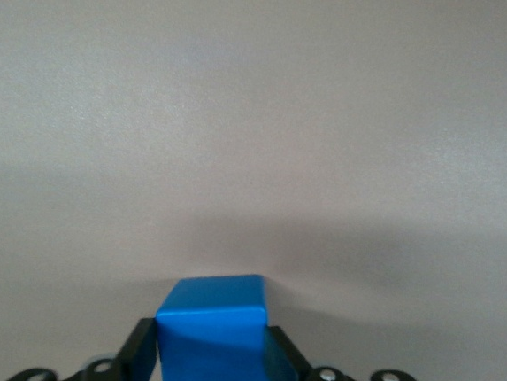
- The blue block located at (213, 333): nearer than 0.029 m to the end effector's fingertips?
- Yes
